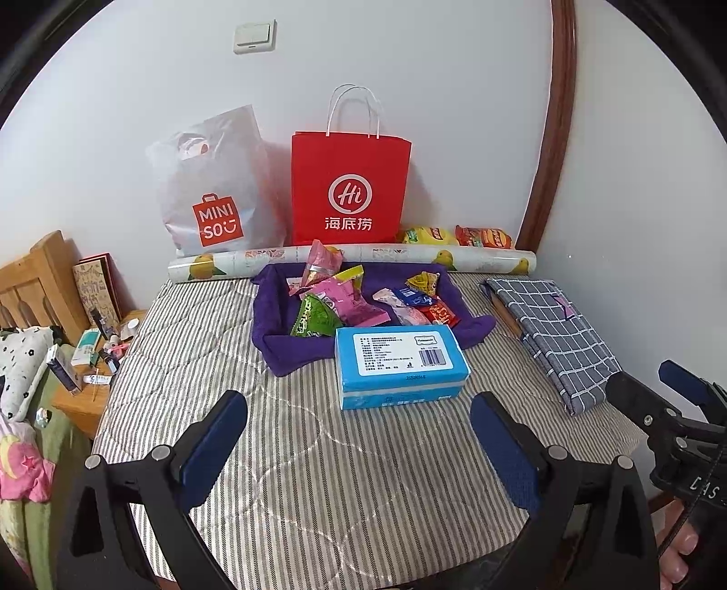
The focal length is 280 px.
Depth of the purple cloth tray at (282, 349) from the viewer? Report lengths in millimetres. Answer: The depth is 356 millimeters.
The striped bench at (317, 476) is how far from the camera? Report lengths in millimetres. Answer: About 258 millimeters.
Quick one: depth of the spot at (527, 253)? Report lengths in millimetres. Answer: Around 629 millimeters.
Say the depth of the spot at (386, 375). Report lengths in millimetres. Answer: 303 millimeters, roughly.
